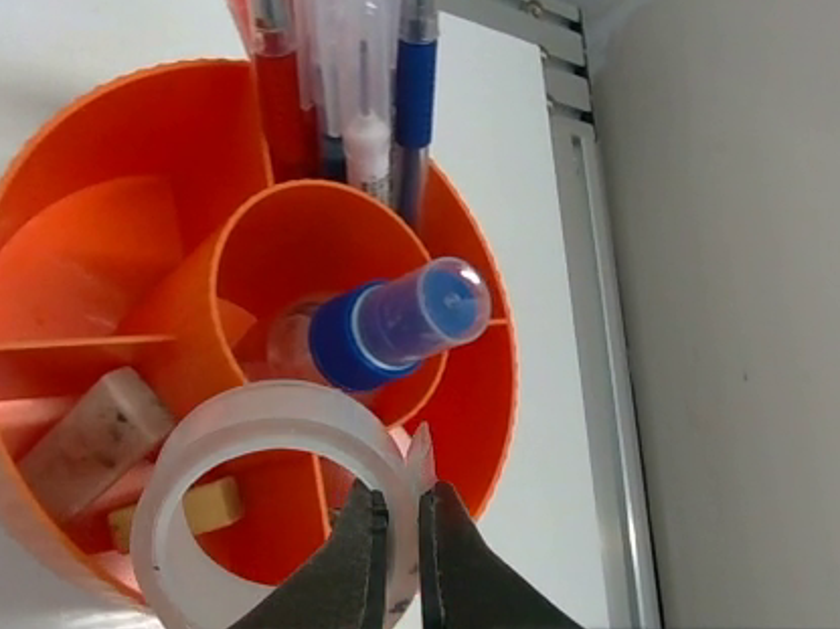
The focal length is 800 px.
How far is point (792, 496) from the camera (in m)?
0.402
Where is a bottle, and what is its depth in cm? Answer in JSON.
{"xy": [393, 322], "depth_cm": 15.7}
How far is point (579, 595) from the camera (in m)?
0.363
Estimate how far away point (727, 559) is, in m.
0.432
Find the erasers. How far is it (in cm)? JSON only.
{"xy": [90, 443], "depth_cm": 19.3}
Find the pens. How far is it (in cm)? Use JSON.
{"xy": [332, 25], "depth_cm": 17.0}
